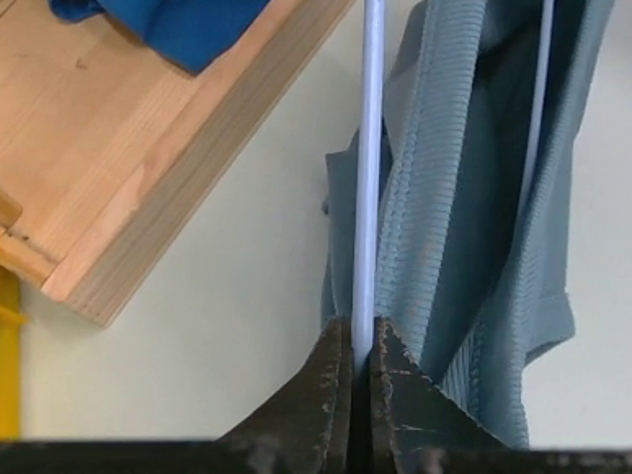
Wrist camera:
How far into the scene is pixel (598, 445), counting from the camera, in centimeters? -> ~31.9 cm
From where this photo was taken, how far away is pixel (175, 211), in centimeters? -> ~39.0 cm
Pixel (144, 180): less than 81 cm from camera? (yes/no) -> yes
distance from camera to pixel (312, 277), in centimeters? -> ~38.1 cm
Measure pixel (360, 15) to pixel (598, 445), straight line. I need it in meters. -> ~0.317 m
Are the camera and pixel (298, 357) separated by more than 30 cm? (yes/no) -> yes
